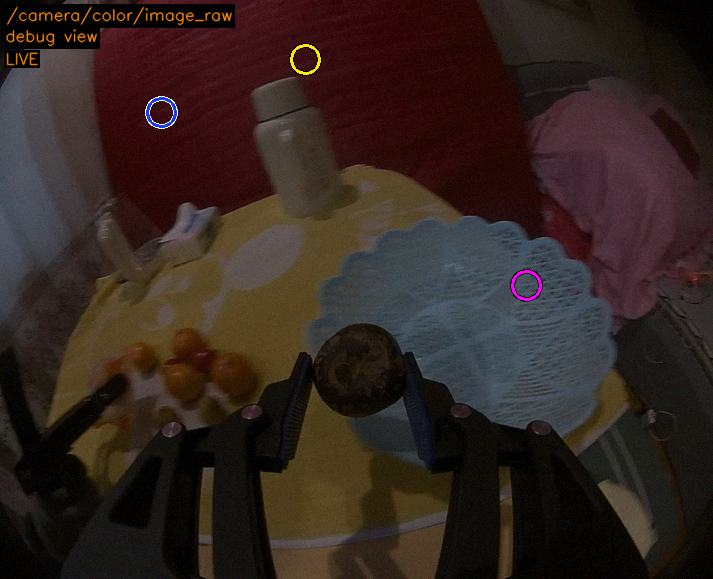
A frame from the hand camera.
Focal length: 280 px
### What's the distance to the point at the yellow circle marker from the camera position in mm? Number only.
712

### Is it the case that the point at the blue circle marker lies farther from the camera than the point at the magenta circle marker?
Yes

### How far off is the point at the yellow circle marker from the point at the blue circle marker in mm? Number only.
598

